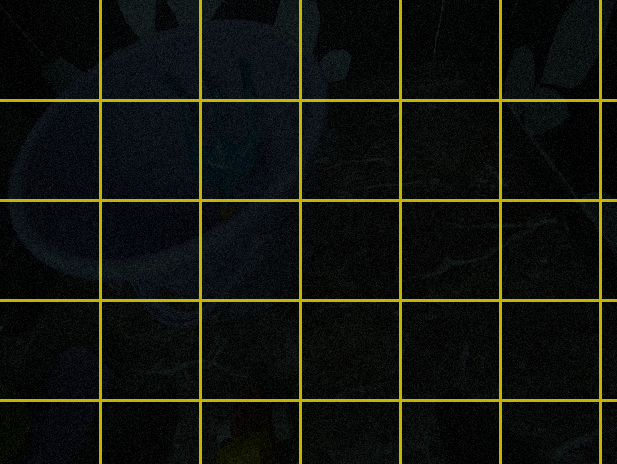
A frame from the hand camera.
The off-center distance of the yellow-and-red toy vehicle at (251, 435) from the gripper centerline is 4.0 centimetres left.
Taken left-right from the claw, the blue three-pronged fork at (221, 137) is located 8.0 centimetres left.
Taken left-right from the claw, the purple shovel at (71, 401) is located 24.0 centimetres left.
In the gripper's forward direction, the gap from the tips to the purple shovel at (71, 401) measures 11.3 centimetres.
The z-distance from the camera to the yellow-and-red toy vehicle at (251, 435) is 19.9 centimetres.
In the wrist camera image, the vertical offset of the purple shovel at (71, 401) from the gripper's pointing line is 16.6 centimetres down.
